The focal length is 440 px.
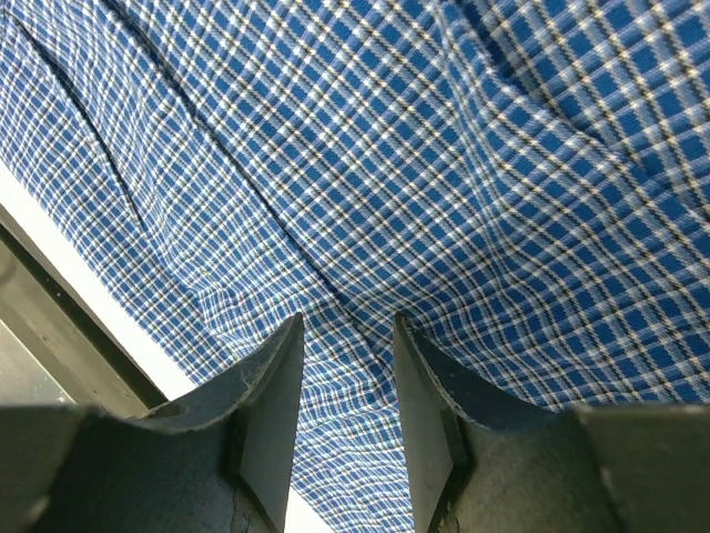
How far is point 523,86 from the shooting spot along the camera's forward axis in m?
0.098

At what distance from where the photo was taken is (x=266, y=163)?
13.7 centimetres

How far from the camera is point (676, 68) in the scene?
0.084 m

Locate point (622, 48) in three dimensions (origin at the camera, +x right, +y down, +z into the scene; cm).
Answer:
(5.5, -4.4, 8.7)

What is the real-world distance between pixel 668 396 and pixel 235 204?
140 millimetres

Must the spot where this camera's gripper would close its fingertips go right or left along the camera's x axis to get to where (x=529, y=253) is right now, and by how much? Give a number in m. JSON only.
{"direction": "right", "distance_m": 0.048}

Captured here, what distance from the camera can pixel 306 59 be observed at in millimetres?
117

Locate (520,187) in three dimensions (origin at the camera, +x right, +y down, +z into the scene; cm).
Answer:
(4.0, -1.9, 10.4)

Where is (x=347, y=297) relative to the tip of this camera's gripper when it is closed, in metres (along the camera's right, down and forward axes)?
(0.000, -0.011, 0.002)

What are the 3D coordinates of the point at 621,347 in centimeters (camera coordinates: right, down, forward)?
(7.0, 2.1, 11.2)

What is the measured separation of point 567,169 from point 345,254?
0.229ft

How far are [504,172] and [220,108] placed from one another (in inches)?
3.47

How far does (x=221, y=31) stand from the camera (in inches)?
4.82

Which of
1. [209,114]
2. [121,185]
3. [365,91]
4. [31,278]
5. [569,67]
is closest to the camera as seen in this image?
[569,67]

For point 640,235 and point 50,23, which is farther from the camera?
point 50,23

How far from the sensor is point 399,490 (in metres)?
0.192

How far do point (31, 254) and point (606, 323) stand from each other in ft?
1.123

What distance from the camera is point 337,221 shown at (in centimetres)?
13.7

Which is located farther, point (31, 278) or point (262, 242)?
point (31, 278)

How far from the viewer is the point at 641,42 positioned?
0.085m

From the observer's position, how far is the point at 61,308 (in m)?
0.315

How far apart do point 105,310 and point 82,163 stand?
12.2cm

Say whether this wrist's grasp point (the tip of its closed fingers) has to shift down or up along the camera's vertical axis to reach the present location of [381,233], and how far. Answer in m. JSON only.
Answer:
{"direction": "up", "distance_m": 0.031}

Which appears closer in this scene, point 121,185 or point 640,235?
point 640,235

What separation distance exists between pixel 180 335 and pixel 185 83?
4.60 inches

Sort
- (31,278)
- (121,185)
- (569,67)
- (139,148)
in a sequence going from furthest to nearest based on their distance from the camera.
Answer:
1. (31,278)
2. (121,185)
3. (139,148)
4. (569,67)

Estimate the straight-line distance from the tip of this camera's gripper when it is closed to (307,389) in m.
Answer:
0.045
